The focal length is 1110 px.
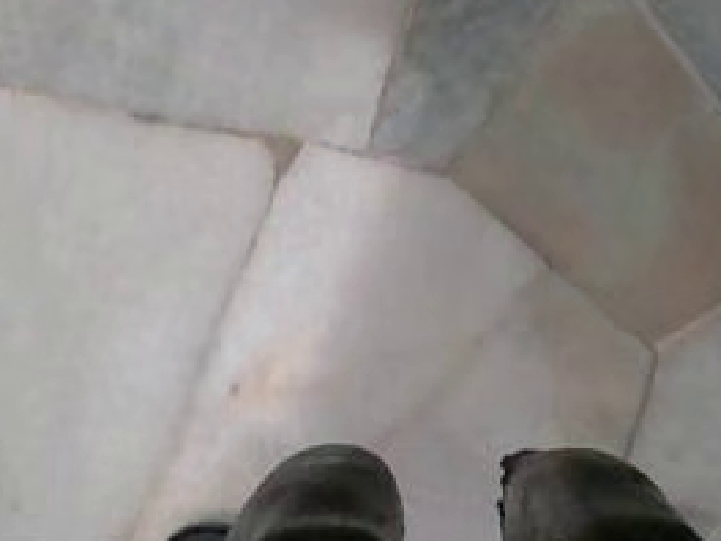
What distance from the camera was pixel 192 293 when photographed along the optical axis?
24.92 inches

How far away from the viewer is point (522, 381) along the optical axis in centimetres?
63.1

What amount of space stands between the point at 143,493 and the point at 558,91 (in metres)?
0.332

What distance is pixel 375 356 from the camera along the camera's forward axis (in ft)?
2.069

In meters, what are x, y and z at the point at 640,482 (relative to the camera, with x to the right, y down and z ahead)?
(0.022, 0.016, 0.083)

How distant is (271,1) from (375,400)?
0.235 m

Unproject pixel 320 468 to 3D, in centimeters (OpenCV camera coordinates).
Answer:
(-0.3, 1.6, 8.9)

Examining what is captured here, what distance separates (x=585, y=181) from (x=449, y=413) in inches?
6.14

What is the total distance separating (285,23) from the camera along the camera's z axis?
0.650 m

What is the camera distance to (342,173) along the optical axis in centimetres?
64.2

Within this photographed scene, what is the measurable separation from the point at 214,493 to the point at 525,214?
24.0 cm

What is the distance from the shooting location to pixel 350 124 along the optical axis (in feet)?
2.119

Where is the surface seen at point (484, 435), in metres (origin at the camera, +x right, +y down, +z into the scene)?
(0.071, 0.096, 0.628)

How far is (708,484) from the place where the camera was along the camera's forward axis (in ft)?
2.061

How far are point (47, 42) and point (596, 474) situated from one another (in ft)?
2.008

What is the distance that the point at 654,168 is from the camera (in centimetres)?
64.4

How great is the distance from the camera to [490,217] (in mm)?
640
